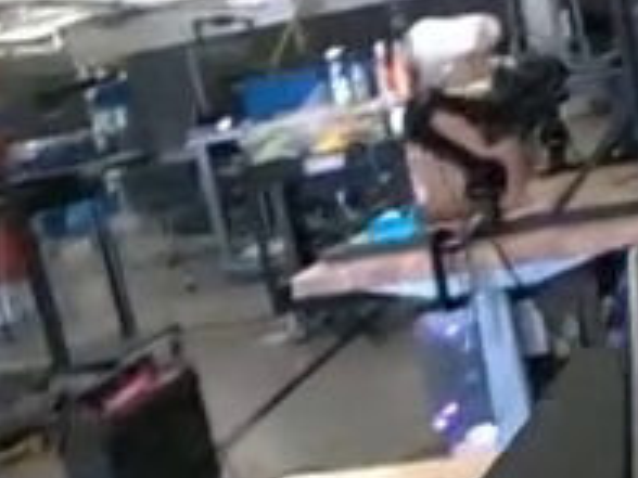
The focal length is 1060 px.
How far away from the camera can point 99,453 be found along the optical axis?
2968mm

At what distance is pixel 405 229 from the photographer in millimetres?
2466

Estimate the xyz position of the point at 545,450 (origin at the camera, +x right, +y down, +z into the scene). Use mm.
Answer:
(17, 16, 78)

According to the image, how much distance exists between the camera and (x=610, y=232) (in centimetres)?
209.8

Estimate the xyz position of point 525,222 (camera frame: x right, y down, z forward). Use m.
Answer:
(0.446, -0.035, 2.251)

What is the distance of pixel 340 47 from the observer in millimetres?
4872

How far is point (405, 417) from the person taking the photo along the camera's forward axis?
3330 millimetres

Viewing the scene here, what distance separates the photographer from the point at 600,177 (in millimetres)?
2481

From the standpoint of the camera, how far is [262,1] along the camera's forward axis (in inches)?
195.20

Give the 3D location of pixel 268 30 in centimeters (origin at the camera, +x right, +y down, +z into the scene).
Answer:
(-20.4, -93.9, 491.7)

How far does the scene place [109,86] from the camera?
16.560 feet

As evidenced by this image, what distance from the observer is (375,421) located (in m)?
3.393
